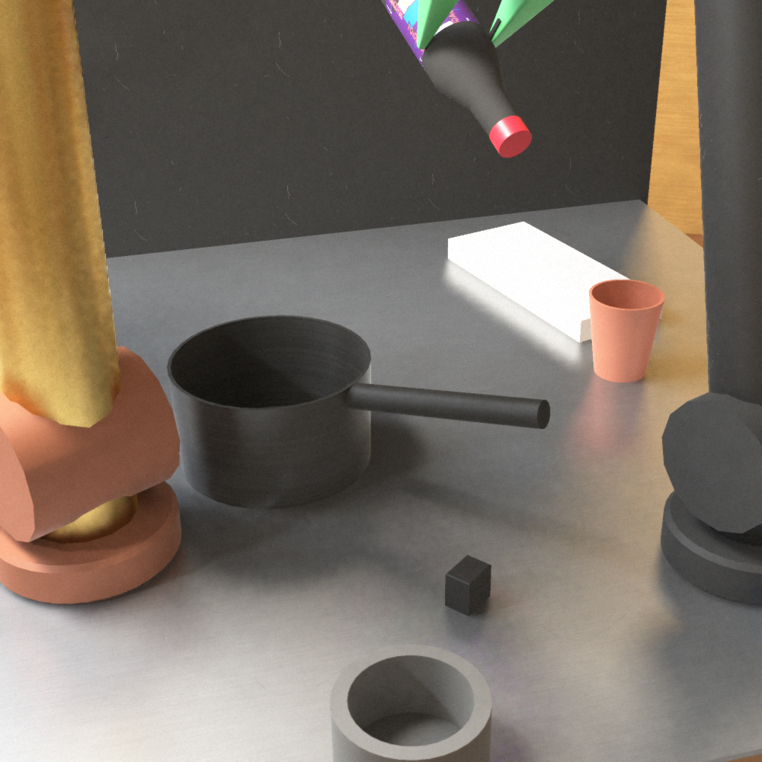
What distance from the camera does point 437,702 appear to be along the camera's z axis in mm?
755

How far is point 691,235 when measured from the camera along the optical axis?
10.712 feet

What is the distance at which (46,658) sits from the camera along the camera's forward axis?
2.677ft

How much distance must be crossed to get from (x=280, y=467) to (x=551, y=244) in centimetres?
56.5

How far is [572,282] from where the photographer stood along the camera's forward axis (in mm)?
1288

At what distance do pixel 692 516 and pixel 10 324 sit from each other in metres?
0.51

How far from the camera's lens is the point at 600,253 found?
1.42 m

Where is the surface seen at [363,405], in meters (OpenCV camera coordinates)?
(-0.014, 0.020, 0.945)

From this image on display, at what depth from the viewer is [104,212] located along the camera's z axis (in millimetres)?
1411

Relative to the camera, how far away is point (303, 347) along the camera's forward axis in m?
1.08

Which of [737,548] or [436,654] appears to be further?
[737,548]

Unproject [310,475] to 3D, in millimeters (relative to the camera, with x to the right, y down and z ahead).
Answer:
(-57, 77, 960)

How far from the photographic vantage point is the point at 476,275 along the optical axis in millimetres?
1367

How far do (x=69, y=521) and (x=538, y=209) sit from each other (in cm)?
88.0

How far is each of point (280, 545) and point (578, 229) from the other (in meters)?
0.73

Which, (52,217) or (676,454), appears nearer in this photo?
(52,217)

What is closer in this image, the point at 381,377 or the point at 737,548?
the point at 737,548

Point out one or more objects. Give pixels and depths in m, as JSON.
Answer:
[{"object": "bottle", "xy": [465, 71], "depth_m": 0.979}, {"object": "box", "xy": [535, 273], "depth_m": 1.311}]
